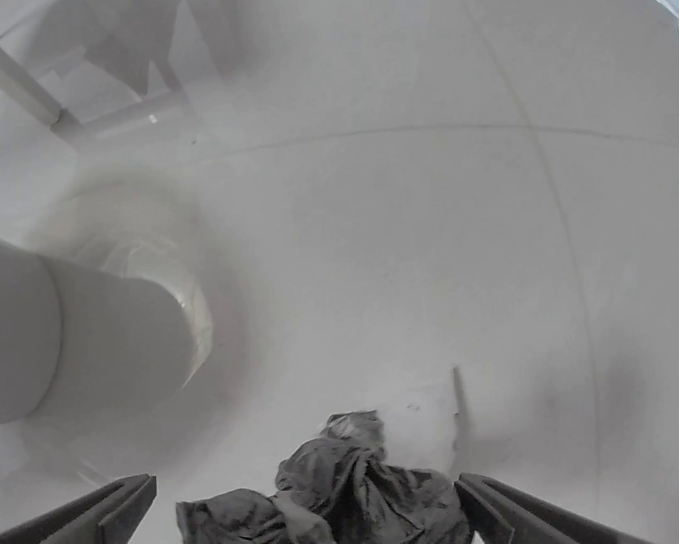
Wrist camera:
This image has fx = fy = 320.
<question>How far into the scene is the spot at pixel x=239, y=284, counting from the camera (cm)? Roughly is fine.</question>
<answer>The camera is 25 centimetres from the spot at pixel x=239, y=284.</answer>
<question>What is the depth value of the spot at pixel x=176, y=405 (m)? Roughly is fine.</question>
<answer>I'd say 0.22 metres.</answer>
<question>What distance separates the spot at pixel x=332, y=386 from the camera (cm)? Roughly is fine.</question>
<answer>Roughly 23 centimetres from the viewpoint.</answer>
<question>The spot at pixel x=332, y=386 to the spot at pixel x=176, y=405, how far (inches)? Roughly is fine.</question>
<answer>Roughly 5 inches in a straight line.</answer>
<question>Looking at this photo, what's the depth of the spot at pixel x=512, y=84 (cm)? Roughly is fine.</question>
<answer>Depth: 31 centimetres.</answer>
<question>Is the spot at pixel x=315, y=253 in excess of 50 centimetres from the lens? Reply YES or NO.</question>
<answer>NO.</answer>
